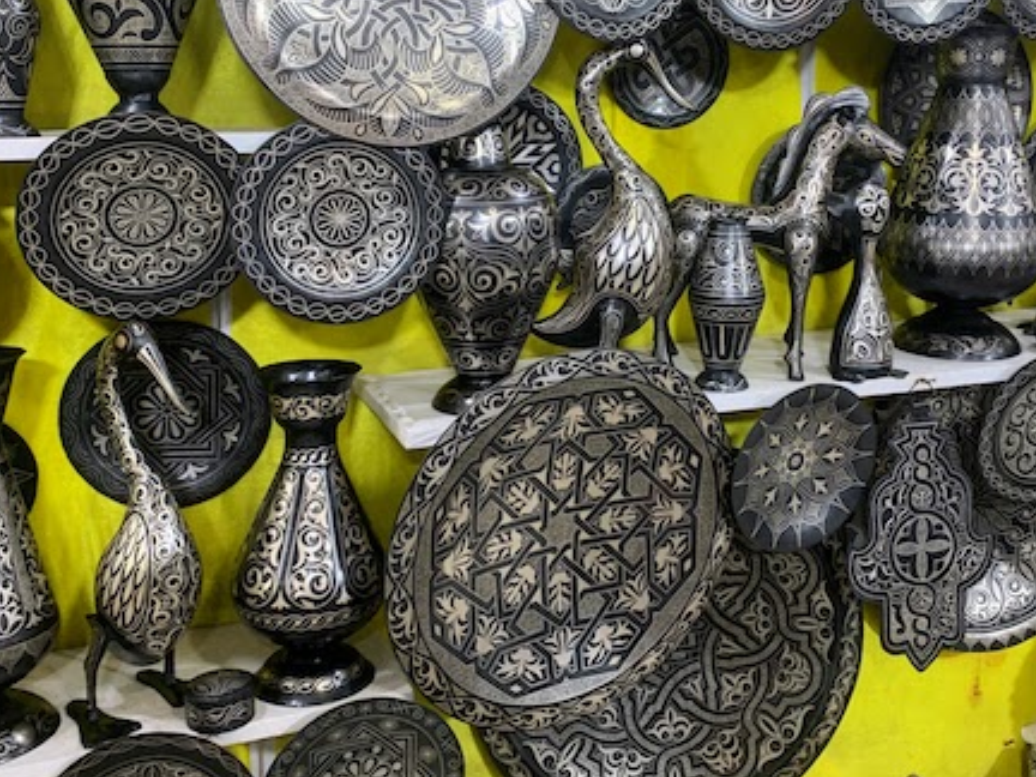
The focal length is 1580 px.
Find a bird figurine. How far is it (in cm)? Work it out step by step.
Position in the image: (137, 550)
Opposite edges: (128, 732), (142, 324)
Size in pixels = √((142 - 128)² + (732 - 324)²) = 408 px
True size ≈ 27.2 cm
Depth = focal length × true size / size in pixels = 1580 × 27.2 / 408 = 105.3 cm
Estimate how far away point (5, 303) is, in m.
1.151
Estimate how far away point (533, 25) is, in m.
1.147
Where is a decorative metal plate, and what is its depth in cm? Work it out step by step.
Position in the image: (559, 538)
Opposite edges: (440, 706), (679, 375)
Size in pixels = √((679 - 440)² + (706 - 375)²) = 408 px
True size ≈ 30.6 cm
Depth = focal length × true size / size in pixels = 1580 × 30.6 / 408 = 118.5 cm
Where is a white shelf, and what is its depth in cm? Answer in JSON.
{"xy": [759, 370], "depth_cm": 126.8}
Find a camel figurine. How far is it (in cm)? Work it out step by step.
Position in the image: (785, 207)
Opposite edges: (658, 358), (869, 99)
Size in pixels = √((869 - 658)² + (358 - 99)²) = 334 px
True size ≈ 25.7 cm
Depth = focal length × true size / size in pixels = 1580 × 25.7 / 334 = 121.6 cm
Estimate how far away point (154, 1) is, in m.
1.047
